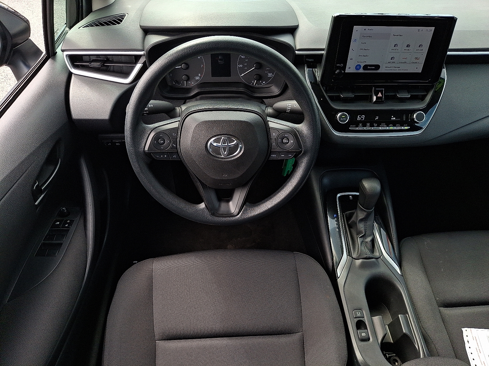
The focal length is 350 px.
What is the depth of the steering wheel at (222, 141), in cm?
69.7
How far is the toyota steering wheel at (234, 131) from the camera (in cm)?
69.7
